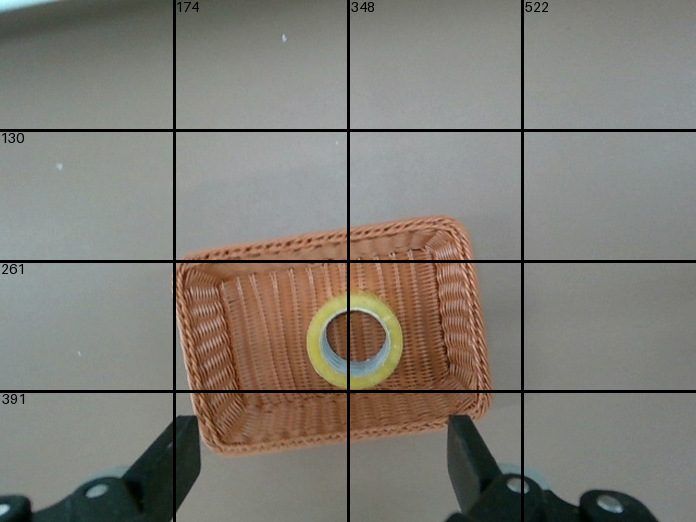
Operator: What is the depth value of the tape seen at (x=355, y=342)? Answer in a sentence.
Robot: The picture puts the tape seen at (x=355, y=342) at a depth of 539 mm.
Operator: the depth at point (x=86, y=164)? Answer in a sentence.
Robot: The estimated depth of point (x=86, y=164) from the camera is 537 mm.
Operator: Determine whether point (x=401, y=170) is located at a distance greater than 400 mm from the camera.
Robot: Yes.
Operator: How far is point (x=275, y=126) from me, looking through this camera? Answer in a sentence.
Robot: Judging by eye, point (x=275, y=126) is 528 mm from the camera.
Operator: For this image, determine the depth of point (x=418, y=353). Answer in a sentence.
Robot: The distance from the camera to point (x=418, y=353) comes out to 537 mm.
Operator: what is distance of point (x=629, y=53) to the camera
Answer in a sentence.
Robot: The camera sees point (x=629, y=53) at a depth of 513 mm.
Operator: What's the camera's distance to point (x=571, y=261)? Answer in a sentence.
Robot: Point (x=571, y=261) is at a depth of 530 mm.
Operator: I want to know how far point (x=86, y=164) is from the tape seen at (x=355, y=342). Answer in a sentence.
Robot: Between point (x=86, y=164) and the tape seen at (x=355, y=342), the distance is 413 mm.
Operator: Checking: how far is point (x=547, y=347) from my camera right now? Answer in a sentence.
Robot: Point (x=547, y=347) has a depth from the camera of 538 mm.
